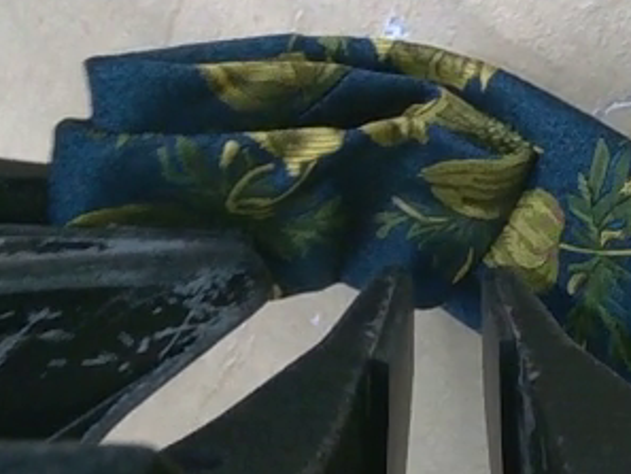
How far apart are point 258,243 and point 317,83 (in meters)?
0.025

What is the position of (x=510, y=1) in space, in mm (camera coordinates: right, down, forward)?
(33, -40, 152)

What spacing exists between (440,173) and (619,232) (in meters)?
0.028

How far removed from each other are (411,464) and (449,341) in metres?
0.031

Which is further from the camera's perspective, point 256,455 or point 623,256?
point 623,256

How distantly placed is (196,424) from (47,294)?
13.4 centimetres

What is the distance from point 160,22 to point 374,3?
68 millimetres

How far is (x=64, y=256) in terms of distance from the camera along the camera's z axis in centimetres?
11.8

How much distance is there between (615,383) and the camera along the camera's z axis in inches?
3.62

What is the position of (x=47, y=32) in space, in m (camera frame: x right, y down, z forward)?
(-0.071, -0.055, 0.259)

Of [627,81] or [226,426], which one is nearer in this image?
[226,426]

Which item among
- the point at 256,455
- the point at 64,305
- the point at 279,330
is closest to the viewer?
the point at 256,455

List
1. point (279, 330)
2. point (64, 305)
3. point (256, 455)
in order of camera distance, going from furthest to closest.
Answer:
point (279, 330), point (64, 305), point (256, 455)

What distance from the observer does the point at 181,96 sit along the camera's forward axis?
0.424ft

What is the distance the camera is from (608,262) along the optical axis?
0.441ft

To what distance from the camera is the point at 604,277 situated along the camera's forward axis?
0.443 feet

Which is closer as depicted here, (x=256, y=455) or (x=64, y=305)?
(x=256, y=455)

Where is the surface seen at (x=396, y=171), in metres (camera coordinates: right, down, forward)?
(0.012, -0.010, 0.138)

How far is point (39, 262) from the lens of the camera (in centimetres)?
11.6

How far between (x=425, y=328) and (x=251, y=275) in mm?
56

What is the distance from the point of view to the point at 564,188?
0.139m

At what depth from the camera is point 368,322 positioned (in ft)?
0.382

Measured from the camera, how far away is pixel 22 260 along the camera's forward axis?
115 mm
